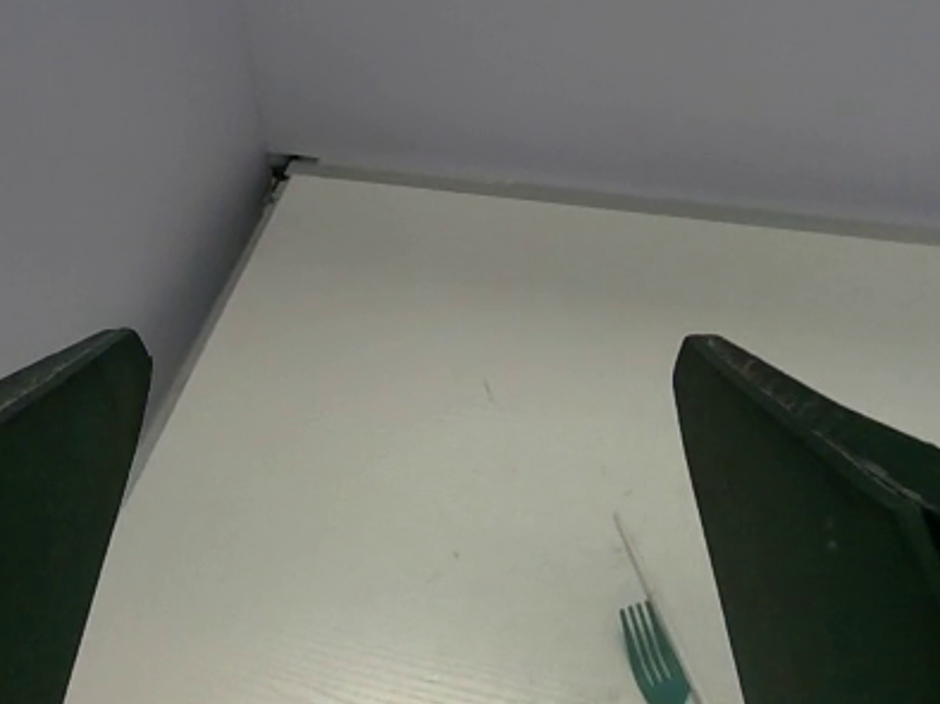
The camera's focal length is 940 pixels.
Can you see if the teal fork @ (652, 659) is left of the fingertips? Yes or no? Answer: No
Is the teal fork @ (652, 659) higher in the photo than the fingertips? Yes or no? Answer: No
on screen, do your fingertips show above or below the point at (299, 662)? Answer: Above
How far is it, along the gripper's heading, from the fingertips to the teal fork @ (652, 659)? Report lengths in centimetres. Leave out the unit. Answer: 5.2
